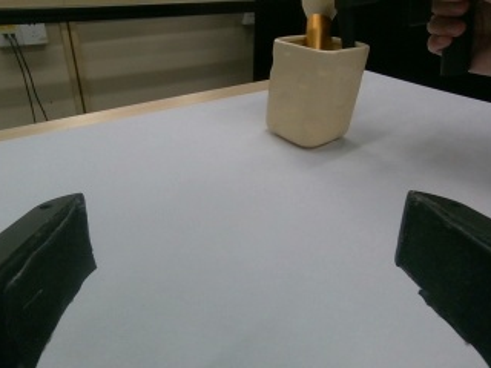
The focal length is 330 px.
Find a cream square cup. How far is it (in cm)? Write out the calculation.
Location: (315, 80)
Endpoints: (309, 145), (320, 51)
Size in the image = sqrt((320 - 309)^2 + (145 - 51)^2) = 95 px
Actual size ≈ 10.0 cm
Depth = focal length * actual size / size in the image = 330 * 10.0 / 95 = 34.7 cm
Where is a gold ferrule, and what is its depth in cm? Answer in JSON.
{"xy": [319, 22], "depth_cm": 37.2}
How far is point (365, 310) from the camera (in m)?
0.204
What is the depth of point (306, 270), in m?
0.230
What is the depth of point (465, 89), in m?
0.806
